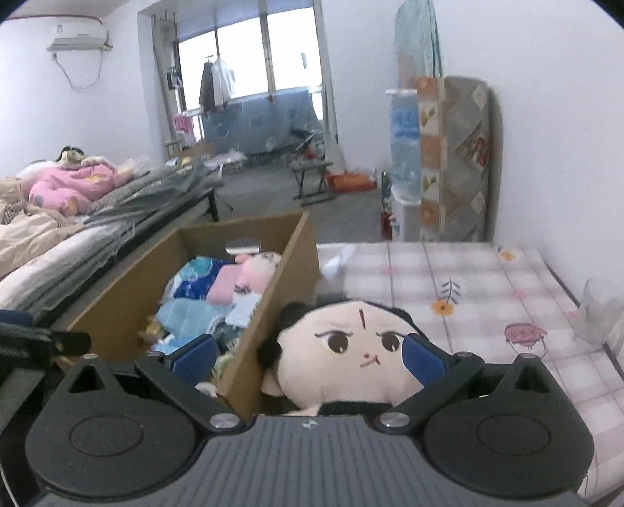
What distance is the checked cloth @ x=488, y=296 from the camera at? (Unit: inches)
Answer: around 16 inches
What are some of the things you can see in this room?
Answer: Bed, cardboard box, plush doll, checked cloth, air conditioner, window
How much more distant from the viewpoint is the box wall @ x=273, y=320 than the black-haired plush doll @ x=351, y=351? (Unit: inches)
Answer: around 3 inches
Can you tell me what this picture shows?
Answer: A robot gripper faces a plush doll beside a cardboard box of soft items, in a white-walled room with a bed and a bright window behind.
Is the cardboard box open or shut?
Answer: Open at the top
